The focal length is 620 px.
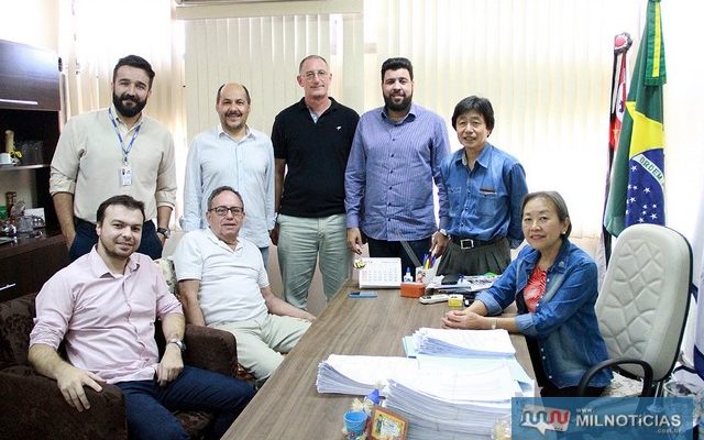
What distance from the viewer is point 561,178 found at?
157 inches

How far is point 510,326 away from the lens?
6.52ft

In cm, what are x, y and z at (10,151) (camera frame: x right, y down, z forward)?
(-211, -43, 380)

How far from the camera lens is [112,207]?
2236 mm

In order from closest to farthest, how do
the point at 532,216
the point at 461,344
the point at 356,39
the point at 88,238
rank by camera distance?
the point at 461,344 < the point at 532,216 < the point at 88,238 < the point at 356,39

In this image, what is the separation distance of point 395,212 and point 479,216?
0.59m

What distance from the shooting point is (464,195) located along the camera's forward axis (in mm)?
2775

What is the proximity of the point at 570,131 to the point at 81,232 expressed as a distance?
294 cm

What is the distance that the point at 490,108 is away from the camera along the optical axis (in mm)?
2695

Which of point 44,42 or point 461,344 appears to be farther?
point 44,42

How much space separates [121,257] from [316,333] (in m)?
0.78

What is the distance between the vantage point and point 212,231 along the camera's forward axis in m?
2.75

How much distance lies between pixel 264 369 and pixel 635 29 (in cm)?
301

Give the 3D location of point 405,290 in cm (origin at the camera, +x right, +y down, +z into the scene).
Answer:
(21, 28, 246)

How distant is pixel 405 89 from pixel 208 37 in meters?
1.70

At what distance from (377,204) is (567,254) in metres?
1.35

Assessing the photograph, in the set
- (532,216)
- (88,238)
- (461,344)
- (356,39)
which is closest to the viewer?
(461,344)

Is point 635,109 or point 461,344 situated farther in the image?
point 635,109

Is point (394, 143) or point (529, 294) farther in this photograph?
point (394, 143)

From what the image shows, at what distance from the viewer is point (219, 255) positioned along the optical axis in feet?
8.82

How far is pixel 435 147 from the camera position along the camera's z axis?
3223mm

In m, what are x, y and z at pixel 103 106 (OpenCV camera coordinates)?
(-1.77, -0.81, 4.40)

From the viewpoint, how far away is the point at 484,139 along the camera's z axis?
2.73 metres
